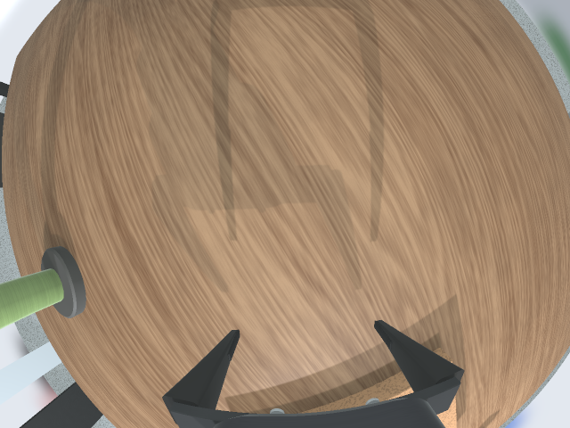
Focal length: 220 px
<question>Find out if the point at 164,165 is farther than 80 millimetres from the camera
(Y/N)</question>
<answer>Y</answer>
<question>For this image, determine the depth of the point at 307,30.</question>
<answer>Estimated at 15.8 centimetres.</answer>
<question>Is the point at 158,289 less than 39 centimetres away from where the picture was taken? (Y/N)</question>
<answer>Y</answer>
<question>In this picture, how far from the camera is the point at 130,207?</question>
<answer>Depth: 17.0 centimetres.</answer>
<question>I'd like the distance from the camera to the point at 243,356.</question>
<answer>The point at 243,356 sits about 17.2 centimetres away.</answer>
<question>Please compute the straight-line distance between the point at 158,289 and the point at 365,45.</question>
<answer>Looks like 29.3 centimetres.</answer>
